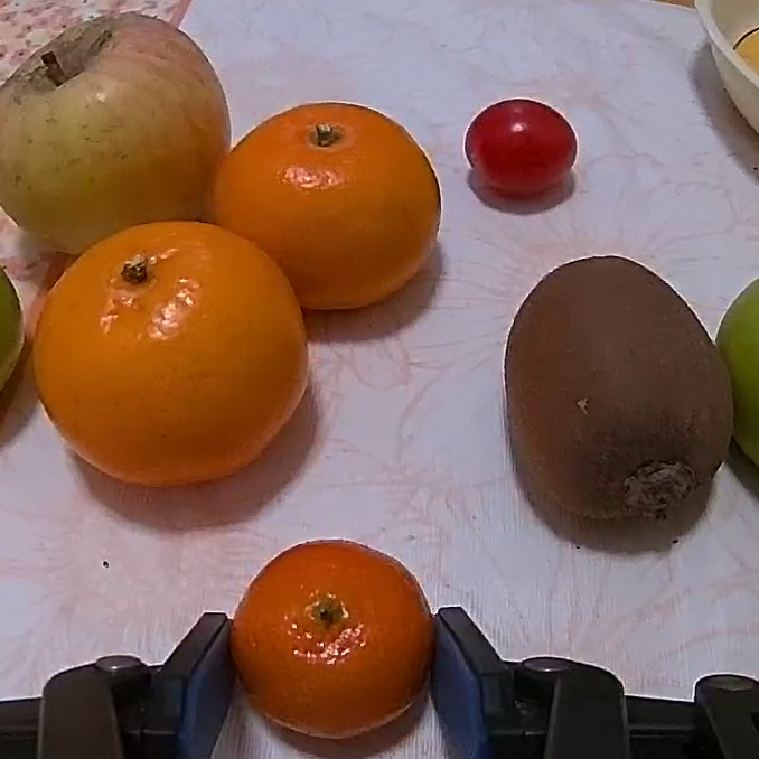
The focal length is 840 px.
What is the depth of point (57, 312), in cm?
17.2
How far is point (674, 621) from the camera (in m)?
0.170
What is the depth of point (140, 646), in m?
0.174
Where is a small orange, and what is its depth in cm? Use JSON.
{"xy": [328, 184], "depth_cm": 19.6}
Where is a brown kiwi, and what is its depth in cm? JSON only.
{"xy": [620, 411], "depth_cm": 16.2}
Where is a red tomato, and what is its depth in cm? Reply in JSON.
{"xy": [521, 143], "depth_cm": 23.4}
